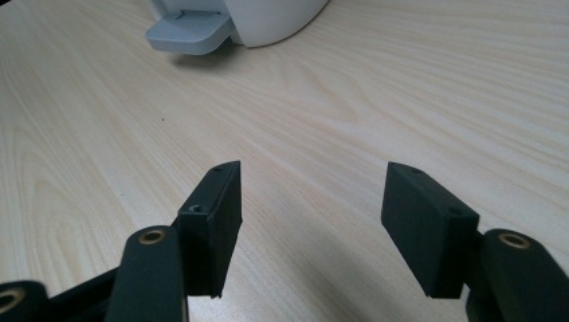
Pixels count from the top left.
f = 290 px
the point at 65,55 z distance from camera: 0.306 m.
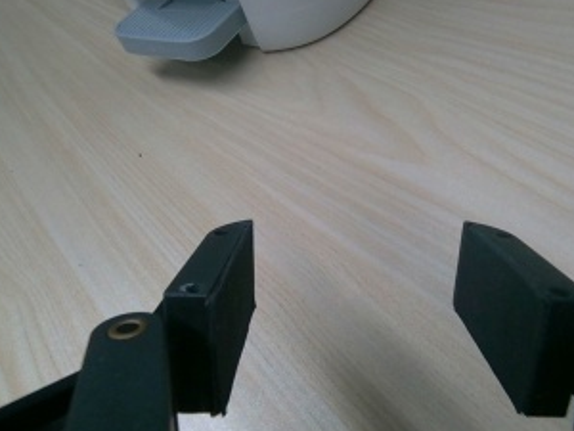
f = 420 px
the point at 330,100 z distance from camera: 0.198 m.
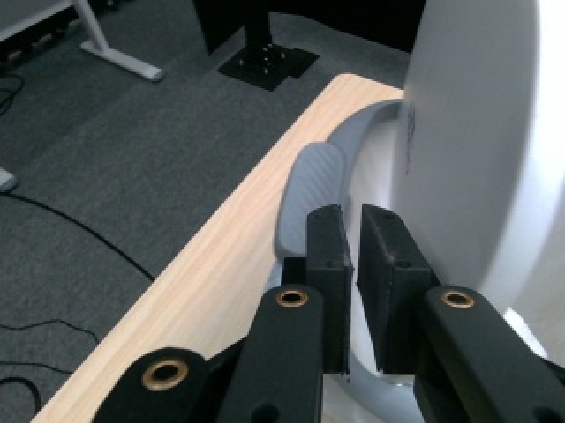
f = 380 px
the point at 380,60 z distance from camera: 1.774 m.
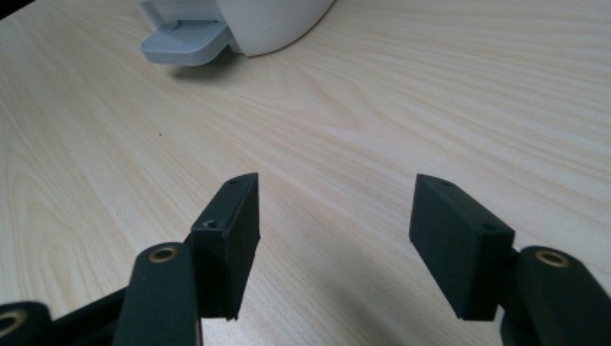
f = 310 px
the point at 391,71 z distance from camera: 0.194 m.
